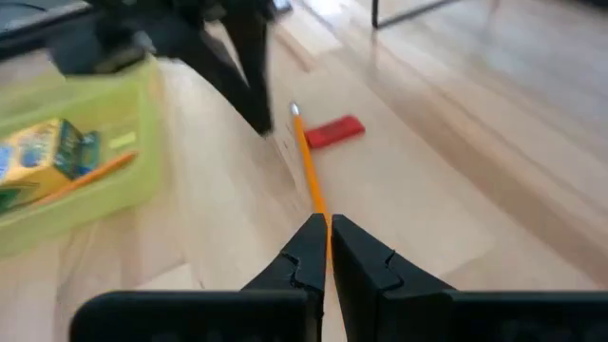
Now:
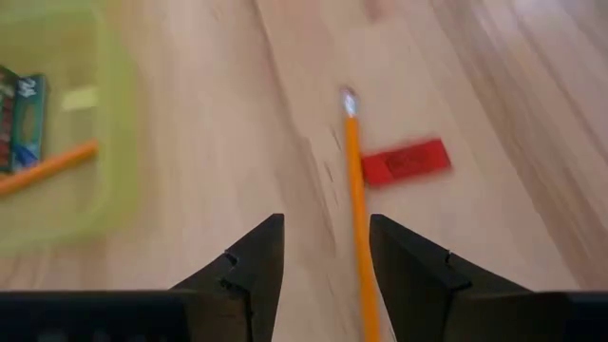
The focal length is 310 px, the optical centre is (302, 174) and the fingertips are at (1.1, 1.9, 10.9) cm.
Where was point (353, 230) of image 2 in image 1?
[305, 174]
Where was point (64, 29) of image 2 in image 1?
[114, 105]
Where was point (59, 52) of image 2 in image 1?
[109, 119]
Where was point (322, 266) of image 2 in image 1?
[287, 197]
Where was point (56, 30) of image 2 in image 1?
[109, 105]
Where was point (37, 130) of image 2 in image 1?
[94, 157]
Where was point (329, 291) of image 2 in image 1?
[294, 210]
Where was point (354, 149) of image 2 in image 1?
[299, 128]
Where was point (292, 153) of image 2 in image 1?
[262, 143]
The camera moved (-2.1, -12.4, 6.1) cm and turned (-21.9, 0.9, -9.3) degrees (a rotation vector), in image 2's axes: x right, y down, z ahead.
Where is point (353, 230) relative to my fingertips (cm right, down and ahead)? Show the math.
In image 1: (305, 174)
Lens distortion: small
Corrected for the turn = (305, 174) rotated by (21.9, -0.9, 9.3) degrees = (310, 50)
Parallax in y = 50 - 230 = -180 px
Pixels from centre = 50 - 174 = -124 px
Depth = (focal length * move down - pixels from centre * move ahead) / parallax = (310 * (-12.4) - (-124) * 6.1) / (-180) = (-3844 - (-756.4)) / (-180) = -3087.6 / (-180) = 17.2 cm
Right of the camera = (x - centre x) * depth / focal length = (353 - 302) * 17.2 / 310 = 2.8 cm
Down from the camera = (y - centre y) * depth / focal length = (230 - 174) * 17.2 / 310 = 3.1 cm
Offset = (right, down, depth) - fingertips = (2.8, 3.1, 17.2) - (1.1, 1.9, 10.9) = (1.7, 1.2, 6.3) cm
If I closed now, would that point be between the fingertips? no
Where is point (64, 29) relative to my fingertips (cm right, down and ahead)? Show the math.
In image 1: (114, 105)
Lens distortion: small
Corrected for the turn = (114, 105) rotated by (21.9, -0.9, 9.3) degrees = (94, -80)
Parallax in y = -80 - 29 = -109 px
Pixels from centre = -80 - 174 = -254 px
Depth = (focal length * move down - pixels from centre * move ahead) / parallax = (310 * (-12.4) - (-254) * 6.1) / (-109) = (-3844 - (-1549.4)) / (-109) = -2294.6 / (-109) = 21.1 cm
Right of the camera ~ -16.4 cm
Down from the camera ~ -9.9 cm
Offset = (right, down, depth) - fingertips = (-16.4, -9.9, 21.1) - (1.1, 1.9, 10.9) = (-17.5, -11.8, 10.2) cm
If I closed now, would that point be between the fingertips? no
